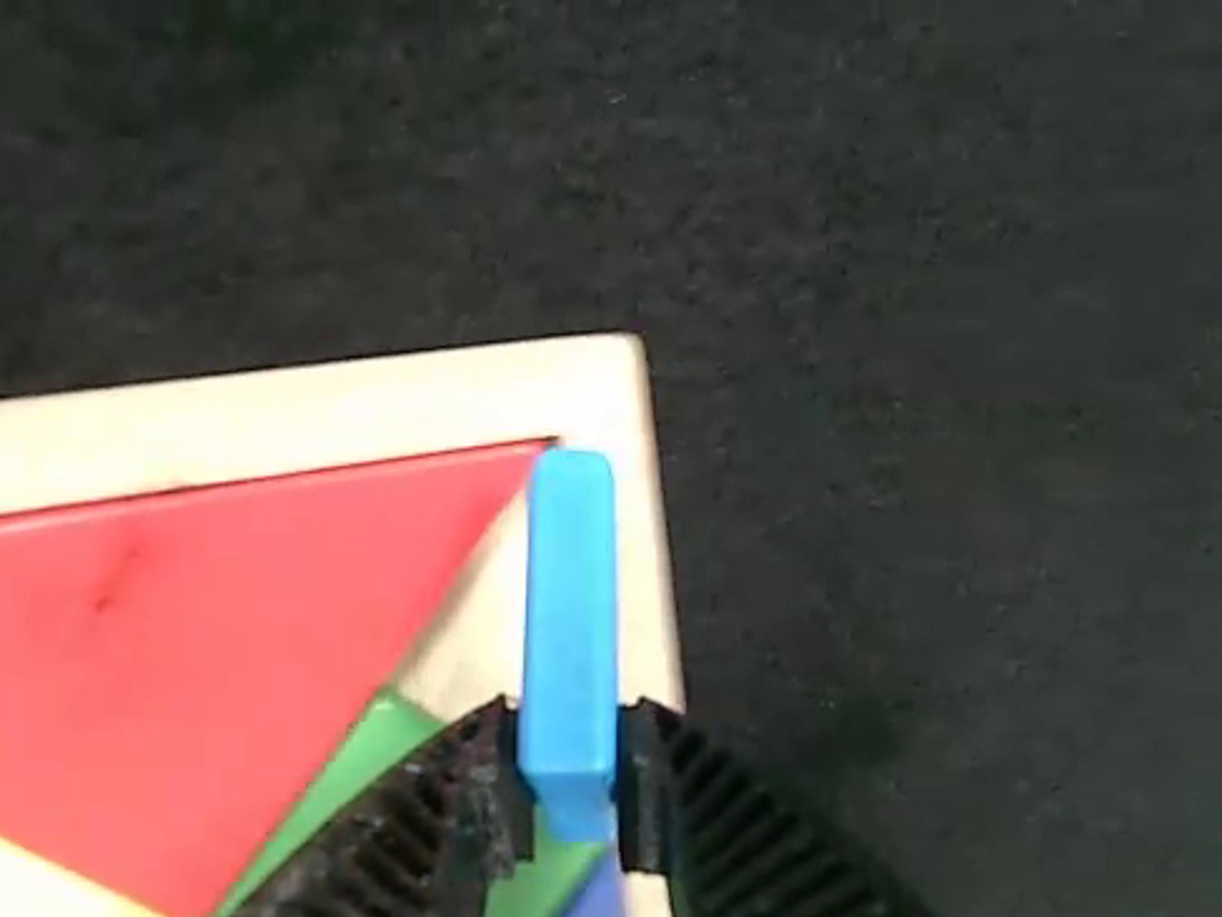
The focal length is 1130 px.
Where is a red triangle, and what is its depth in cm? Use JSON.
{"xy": [141, 640], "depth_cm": 12.6}
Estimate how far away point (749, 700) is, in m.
0.17
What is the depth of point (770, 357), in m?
0.16
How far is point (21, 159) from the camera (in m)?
0.12
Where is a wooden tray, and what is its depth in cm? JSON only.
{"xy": [241, 402], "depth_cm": 12.7}
